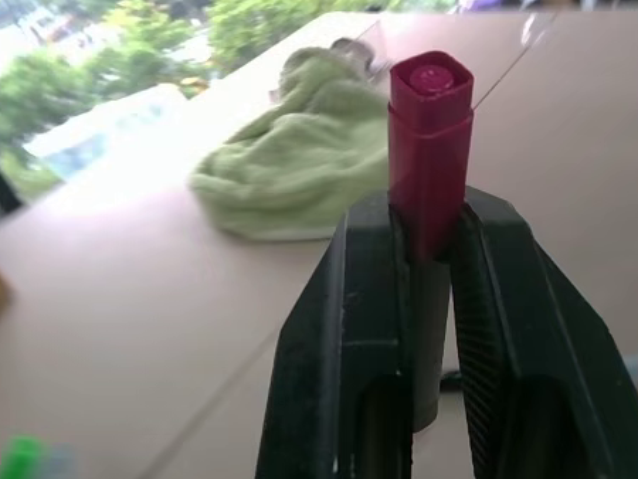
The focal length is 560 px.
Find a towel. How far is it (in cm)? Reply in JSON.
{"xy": [301, 149], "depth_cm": 41.7}
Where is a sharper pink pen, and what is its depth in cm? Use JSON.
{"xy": [430, 133], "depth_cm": 7.7}
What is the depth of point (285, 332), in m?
0.066
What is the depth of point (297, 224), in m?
0.387
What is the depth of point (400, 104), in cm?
7.8
